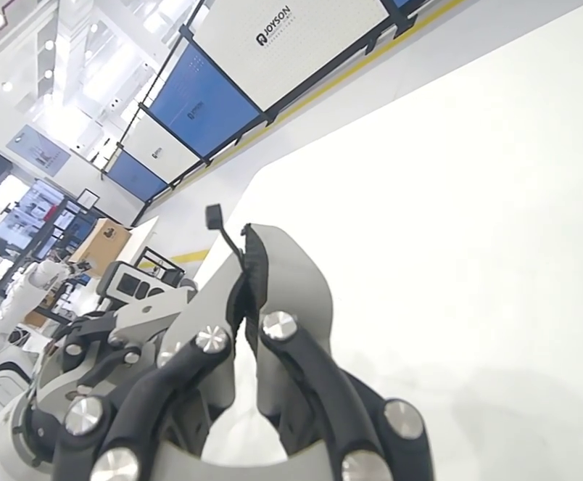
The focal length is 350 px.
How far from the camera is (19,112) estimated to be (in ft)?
16.222

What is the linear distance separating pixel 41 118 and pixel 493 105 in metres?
6.680

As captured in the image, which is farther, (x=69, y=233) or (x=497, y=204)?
(x=69, y=233)

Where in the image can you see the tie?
(226, 240)

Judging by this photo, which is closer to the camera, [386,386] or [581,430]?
[581,430]

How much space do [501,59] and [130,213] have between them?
542.4cm

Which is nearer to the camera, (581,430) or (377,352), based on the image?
(581,430)

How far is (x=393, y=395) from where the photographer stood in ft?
0.768

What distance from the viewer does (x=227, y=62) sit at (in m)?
2.773

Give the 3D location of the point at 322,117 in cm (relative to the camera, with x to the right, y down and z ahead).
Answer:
(20.3, -82.1, 226.9)

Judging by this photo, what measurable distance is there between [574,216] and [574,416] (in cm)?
12.4

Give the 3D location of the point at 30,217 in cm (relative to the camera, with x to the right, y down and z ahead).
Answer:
(-374.4, -34.2, 425.3)

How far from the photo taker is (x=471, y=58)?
60.19 inches

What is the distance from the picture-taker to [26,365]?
1333mm

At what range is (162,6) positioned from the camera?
522.7 centimetres

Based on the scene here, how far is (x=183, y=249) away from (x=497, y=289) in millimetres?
2665

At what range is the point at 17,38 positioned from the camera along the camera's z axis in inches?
189.72

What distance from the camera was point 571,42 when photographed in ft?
1.053
